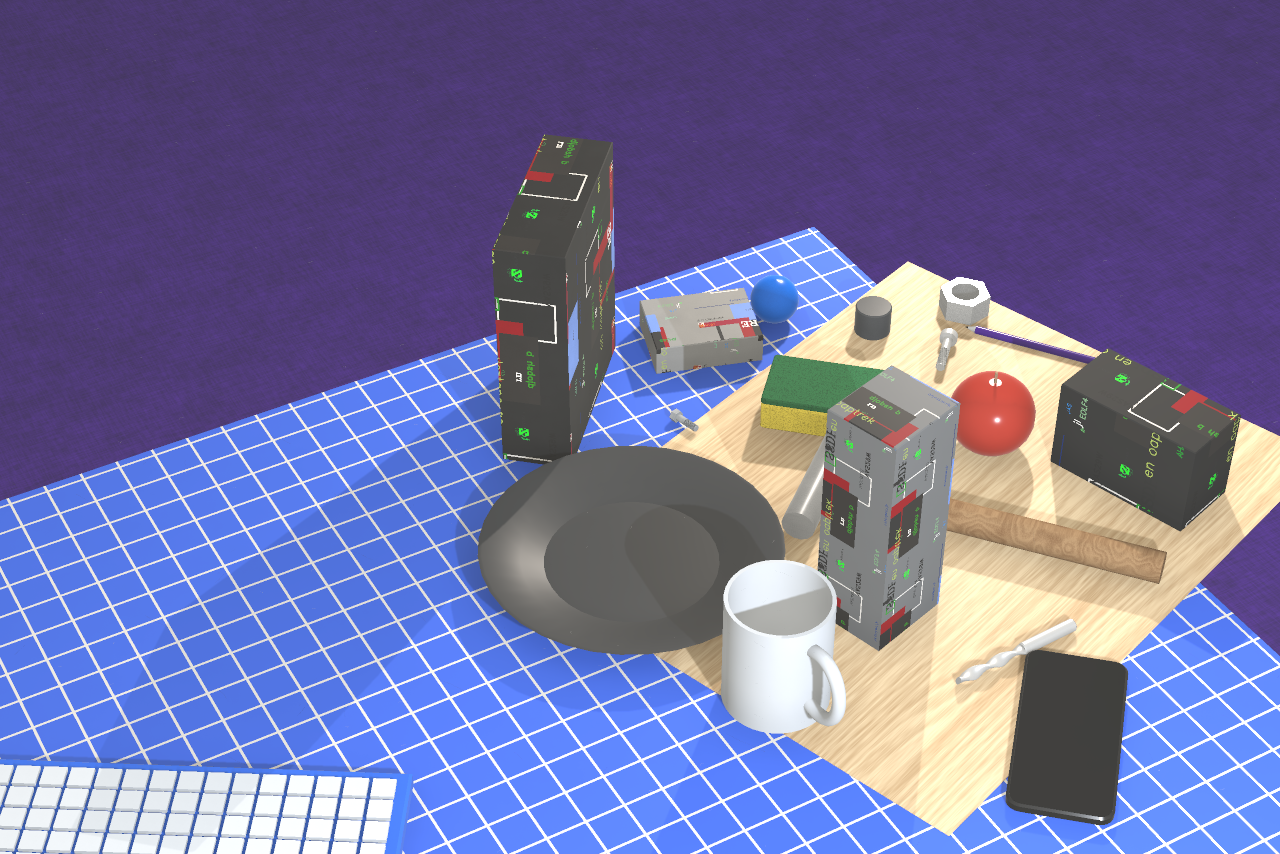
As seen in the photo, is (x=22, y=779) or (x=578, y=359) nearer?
(x=22, y=779)

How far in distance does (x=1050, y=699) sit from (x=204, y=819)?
0.598 m

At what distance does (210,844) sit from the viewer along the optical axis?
5.088ft

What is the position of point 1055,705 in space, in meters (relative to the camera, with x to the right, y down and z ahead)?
(0.296, 0.198, 1.657)

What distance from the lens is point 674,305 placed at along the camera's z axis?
1992 mm

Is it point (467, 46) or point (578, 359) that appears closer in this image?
point (578, 359)

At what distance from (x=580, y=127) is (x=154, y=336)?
0.811 metres

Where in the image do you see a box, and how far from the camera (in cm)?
(1144, 438), 178.7 cm

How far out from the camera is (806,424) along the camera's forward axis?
1.893 meters

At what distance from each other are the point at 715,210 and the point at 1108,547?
186.5 cm

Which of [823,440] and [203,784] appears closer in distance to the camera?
[203,784]

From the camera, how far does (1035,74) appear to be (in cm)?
386.3

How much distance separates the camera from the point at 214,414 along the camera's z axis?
3.188 meters

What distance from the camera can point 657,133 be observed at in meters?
3.729

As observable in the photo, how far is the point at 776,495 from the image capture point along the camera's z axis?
6.049 ft

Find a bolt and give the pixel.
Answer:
(946, 342)

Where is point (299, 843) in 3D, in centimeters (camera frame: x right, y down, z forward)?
(-22.7, 27.8, 155.1)

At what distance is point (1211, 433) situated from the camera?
69.89 inches

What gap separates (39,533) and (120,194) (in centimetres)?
187.1
